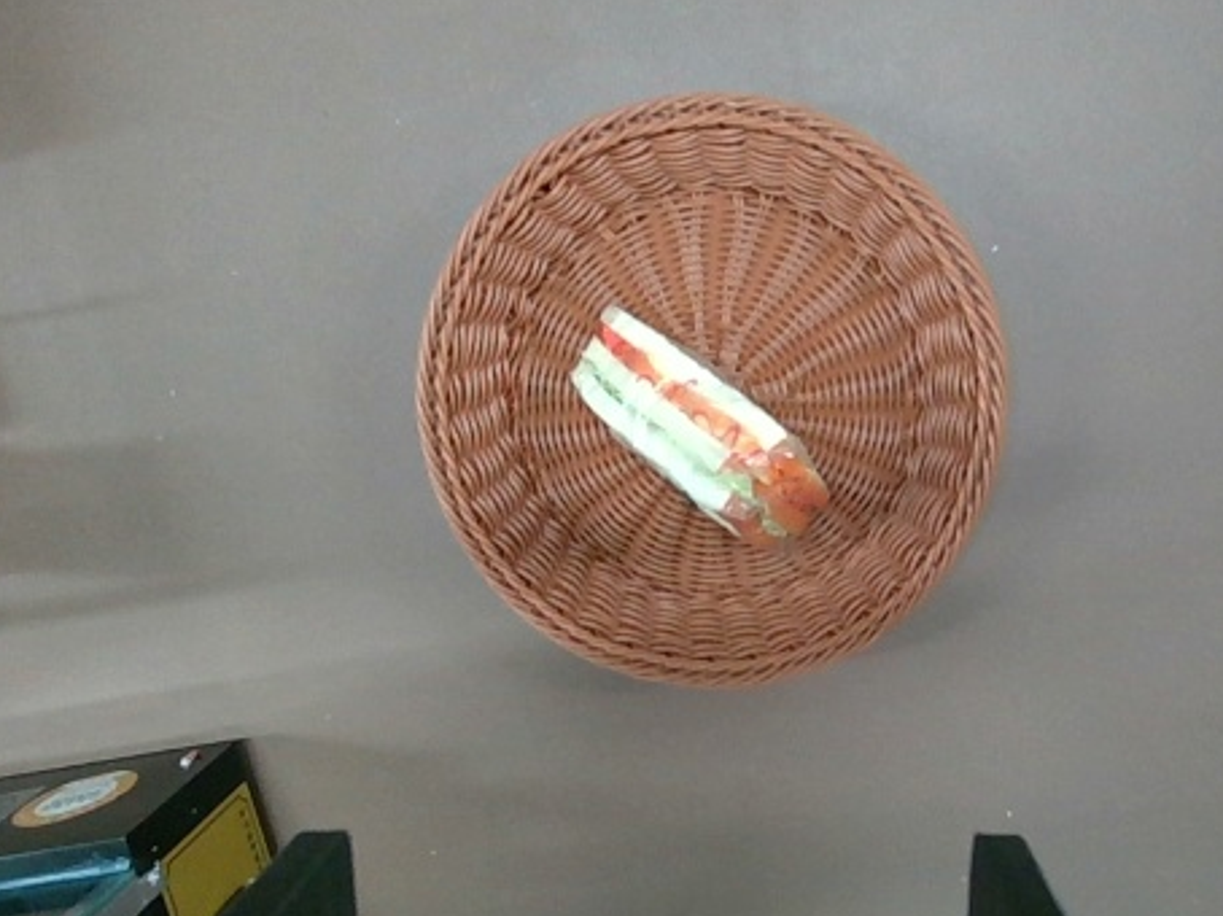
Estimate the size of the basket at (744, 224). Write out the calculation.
True size ≈ 29.3 cm
Opposite edges: (711, 95), (711, 685)
Apparent size = 685 - 95 = 590 px
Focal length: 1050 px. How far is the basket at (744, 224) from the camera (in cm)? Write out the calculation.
Distance from the camera = focal length × true size / apparent size = 1050 × 29.3 / 590 = 52.1 cm
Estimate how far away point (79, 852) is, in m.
0.503
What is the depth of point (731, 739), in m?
0.619
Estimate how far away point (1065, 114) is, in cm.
53.9
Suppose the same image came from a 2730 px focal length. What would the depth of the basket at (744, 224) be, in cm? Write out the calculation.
Distance from the camera = focal length × true size / apparent size = 2730 × 29.3 / 590 = 135.6 cm
